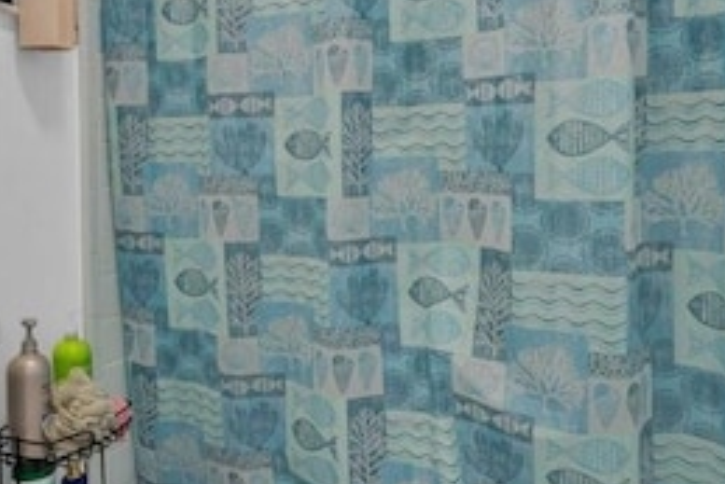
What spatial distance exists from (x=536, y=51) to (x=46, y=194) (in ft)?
3.46

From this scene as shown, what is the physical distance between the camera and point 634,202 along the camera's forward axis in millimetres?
1307

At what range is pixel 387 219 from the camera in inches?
57.1

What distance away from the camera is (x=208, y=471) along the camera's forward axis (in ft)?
5.39

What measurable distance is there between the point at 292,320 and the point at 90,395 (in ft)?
1.47

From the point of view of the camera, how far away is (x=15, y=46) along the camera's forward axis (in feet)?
4.41

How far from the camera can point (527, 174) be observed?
4.43 ft

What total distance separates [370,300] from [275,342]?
0.79 ft

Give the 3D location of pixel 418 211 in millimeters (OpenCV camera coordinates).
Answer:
(99, -69, 1432)

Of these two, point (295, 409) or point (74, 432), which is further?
point (295, 409)

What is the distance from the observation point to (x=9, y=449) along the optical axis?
1.31m

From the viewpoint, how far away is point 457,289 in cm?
142

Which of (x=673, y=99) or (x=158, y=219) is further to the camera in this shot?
(x=158, y=219)

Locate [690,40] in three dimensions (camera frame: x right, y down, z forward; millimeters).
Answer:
(569, -368, 1311)

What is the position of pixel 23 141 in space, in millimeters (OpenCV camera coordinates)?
(-726, -216, 1383)

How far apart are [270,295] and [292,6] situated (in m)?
0.63

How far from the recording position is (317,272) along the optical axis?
152 centimetres

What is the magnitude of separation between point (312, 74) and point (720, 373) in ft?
3.07

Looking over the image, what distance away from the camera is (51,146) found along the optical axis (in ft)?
4.81

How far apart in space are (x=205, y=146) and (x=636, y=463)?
1044 mm

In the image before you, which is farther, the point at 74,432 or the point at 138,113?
the point at 138,113
